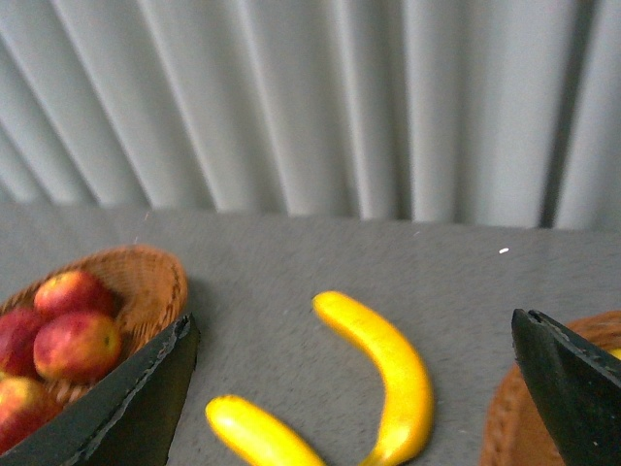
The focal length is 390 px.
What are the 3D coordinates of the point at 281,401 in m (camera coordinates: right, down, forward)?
(-0.026, 0.148, 0.349)

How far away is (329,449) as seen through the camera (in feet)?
0.998

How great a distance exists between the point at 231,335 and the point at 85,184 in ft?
1.779

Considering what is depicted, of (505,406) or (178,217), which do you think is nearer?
(505,406)

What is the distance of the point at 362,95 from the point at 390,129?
62mm

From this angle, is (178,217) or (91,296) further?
(178,217)

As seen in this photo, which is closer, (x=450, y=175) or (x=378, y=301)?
(x=378, y=301)

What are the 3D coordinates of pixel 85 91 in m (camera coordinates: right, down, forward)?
(-0.361, -0.234, 0.614)

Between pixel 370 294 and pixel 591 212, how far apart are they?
0.273 m

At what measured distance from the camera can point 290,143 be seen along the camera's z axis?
532 mm

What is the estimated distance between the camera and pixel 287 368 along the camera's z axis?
37.7 cm

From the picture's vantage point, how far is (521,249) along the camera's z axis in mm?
449

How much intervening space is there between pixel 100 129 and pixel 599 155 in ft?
2.344

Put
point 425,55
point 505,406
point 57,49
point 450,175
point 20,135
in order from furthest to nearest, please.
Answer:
point 20,135 > point 57,49 > point 450,175 > point 425,55 > point 505,406

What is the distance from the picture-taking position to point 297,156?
0.543m

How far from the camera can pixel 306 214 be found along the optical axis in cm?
59.2

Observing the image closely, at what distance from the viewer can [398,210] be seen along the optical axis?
0.556 m

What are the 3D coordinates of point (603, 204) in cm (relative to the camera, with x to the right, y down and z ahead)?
(33.1, -3.8, 43.3)

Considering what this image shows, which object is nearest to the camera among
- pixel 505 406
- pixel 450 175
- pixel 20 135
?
pixel 505 406

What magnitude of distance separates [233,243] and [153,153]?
0.210m

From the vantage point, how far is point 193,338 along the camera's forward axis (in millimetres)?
95

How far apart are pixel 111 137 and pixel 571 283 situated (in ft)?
2.308

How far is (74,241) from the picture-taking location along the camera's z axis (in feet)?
2.303
